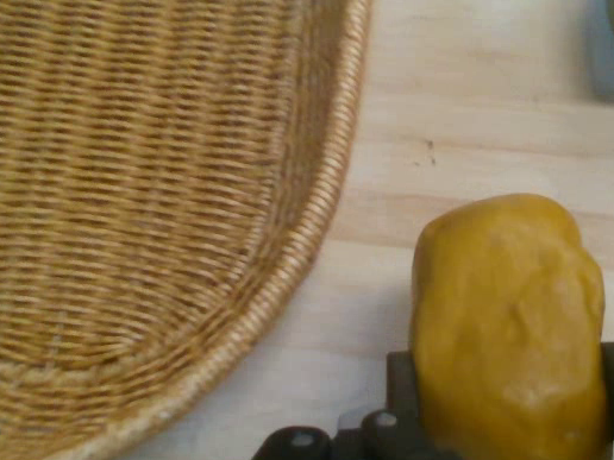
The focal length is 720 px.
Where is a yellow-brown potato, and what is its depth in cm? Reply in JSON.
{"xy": [508, 287], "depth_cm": 17.2}
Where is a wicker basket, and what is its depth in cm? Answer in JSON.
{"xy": [175, 117], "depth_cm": 32.6}
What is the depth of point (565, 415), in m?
0.158
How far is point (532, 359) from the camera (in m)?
0.162
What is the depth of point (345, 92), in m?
0.269
